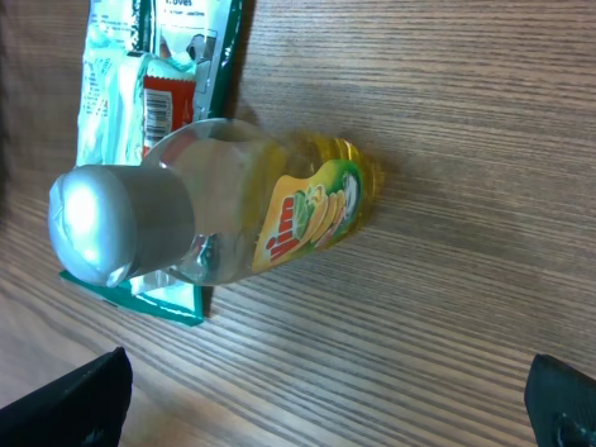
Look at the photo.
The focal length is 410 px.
How far does pixel (392, 101) lie from the point of view of this shot (centimetres)? Return JSON. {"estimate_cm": 22.5}
Does pixel (311, 267) appear closer to the camera than pixel (440, 339) in this picture? Return JSON. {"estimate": false}
Tell me the distance from the viewpoint to pixel (330, 18). Measure in centimetres. Return JSON. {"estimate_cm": 23.6}
